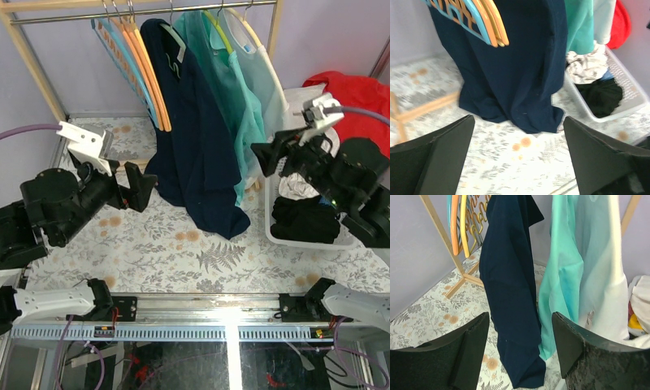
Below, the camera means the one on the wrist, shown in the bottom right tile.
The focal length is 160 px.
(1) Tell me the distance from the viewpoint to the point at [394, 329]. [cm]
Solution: ~68.0 centimetres
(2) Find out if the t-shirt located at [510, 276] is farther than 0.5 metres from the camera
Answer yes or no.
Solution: No
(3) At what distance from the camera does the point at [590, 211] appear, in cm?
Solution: ~27.0 centimetres
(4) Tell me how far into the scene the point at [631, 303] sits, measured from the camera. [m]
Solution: ~0.539 metres
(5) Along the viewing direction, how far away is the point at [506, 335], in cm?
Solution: ~38.7 centimetres
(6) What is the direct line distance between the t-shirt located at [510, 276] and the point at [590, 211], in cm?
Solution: ~17.7 centimetres
